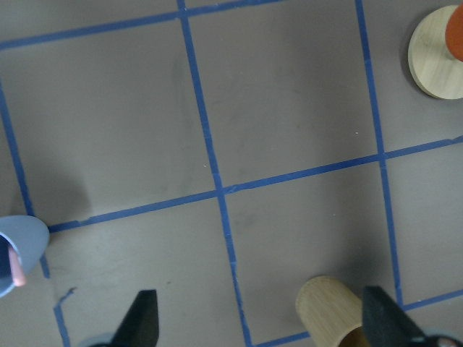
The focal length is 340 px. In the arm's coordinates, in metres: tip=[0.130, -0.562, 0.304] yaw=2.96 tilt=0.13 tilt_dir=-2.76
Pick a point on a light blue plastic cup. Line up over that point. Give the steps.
Light blue plastic cup: at (26, 233)
Where the gripper would land: (217, 207)
Gap right in the picture ≈ -0.218 m
Gap up in the picture ≈ -0.012 m
Picture right, in the arm's axes = (cos(yaw), sin(yaw)) = (cos(2.96), sin(2.96)) = (-0.984, 0.181)
Picture up, in the arm's axes = (-sin(yaw), cos(yaw)) = (-0.181, -0.984)
Move = gap right × picture right + gap up × picture up = -0.218 × (-0.984, 0.181) + (-0.012) × (-0.181, -0.984) = (0.217, -0.028) m
Target = tip + move = (0.130, -0.562) + (0.217, -0.028) = (0.347, -0.590) m
Distance to move = √(0.217² + (-0.028)²) = 0.219 m
Lined up to begin with (within 0.02 m)? 0.219 ≥ 0.02, so no
